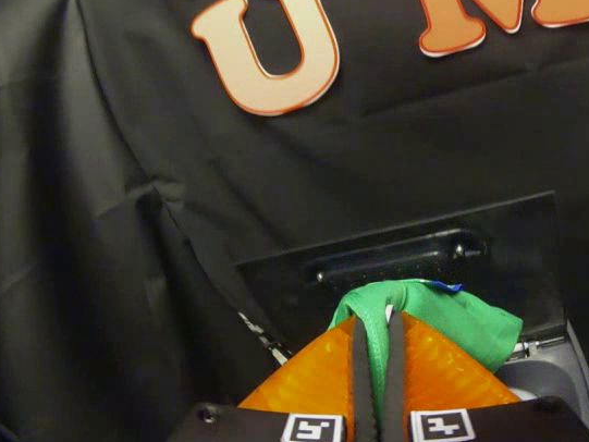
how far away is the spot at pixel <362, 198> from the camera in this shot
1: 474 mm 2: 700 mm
2

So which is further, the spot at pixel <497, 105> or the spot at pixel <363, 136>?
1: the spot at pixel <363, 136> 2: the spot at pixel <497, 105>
1

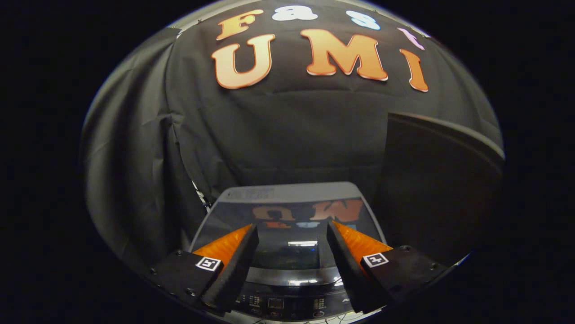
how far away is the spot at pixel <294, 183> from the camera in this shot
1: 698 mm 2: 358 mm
1

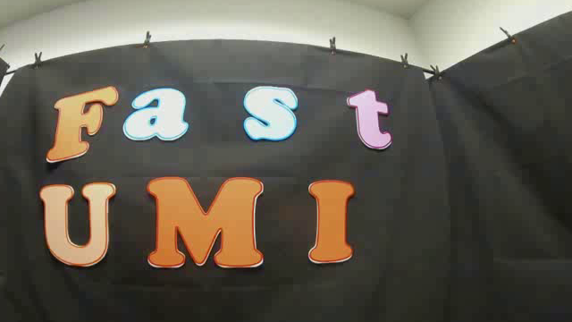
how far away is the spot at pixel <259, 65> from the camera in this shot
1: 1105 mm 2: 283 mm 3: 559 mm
1

